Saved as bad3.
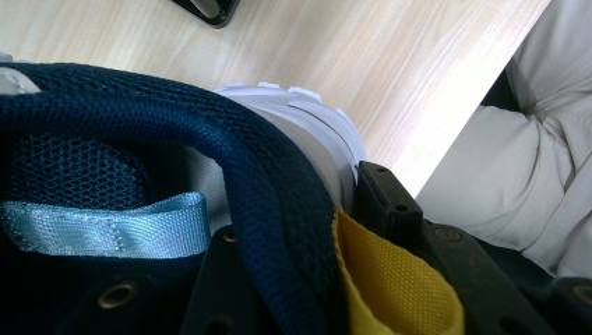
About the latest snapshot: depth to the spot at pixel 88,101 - 71 millimetres.
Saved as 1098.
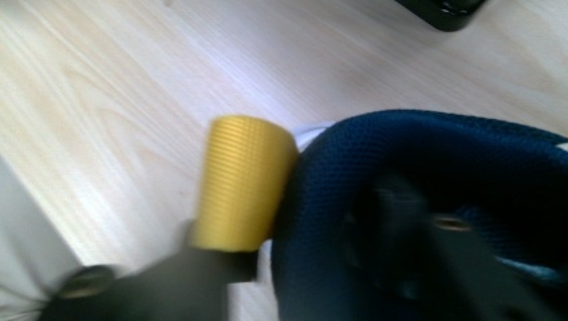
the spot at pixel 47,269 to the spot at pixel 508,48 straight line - 429 millimetres.
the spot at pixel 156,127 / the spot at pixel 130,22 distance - 78 millimetres.
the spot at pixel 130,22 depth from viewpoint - 192 millimetres.
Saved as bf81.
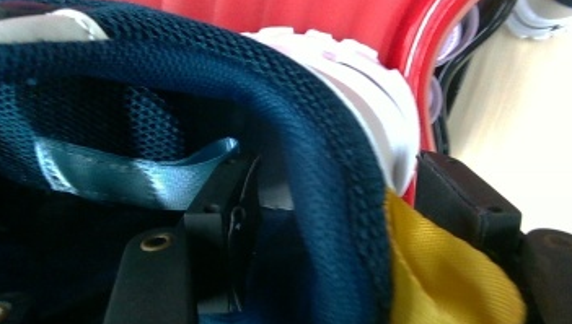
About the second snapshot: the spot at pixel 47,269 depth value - 301 millimetres.
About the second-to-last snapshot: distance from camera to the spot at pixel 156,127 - 177 millimetres.
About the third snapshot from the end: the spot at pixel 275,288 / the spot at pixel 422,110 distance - 271 millimetres.
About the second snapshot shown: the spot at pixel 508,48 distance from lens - 150 millimetres.
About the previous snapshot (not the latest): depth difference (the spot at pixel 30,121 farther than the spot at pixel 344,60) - 31 millimetres.
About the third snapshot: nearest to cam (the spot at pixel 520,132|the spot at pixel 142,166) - The spot at pixel 142,166.
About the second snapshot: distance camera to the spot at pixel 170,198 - 169 millimetres.
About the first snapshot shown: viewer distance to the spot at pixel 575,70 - 396 millimetres.
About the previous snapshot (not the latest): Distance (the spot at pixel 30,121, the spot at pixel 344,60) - 208 millimetres.
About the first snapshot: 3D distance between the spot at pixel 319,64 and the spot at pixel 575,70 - 368 millimetres.
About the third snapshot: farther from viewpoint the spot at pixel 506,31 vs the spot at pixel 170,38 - The spot at pixel 506,31.
